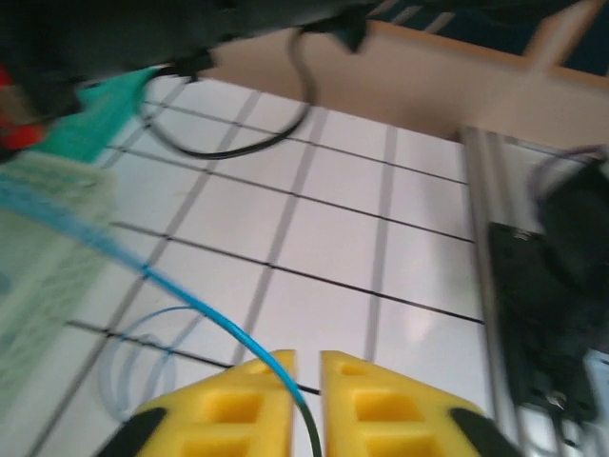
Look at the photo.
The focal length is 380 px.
**Question:** If the goal is to get the teal basket at [79, 137] farther from the photo's vertical midline, should I tap its right or left side?
**Answer:** right

**Question:** Is the part of the teal basket at [79, 137] lost if only the left half of the frame is kept?
**Answer:** no

